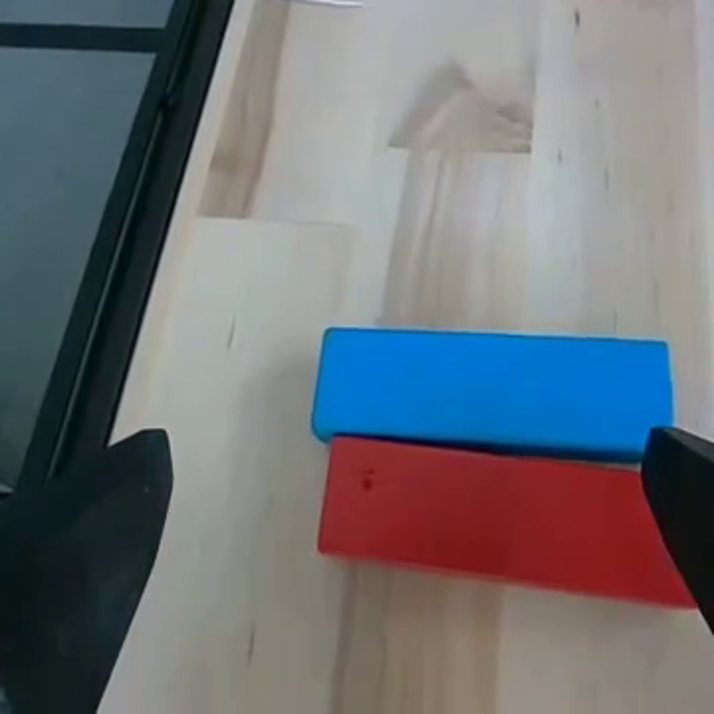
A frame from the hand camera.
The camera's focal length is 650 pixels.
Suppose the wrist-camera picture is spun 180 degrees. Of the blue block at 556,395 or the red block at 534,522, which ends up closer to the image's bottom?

The blue block.

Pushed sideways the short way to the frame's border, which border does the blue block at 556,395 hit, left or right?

Right.

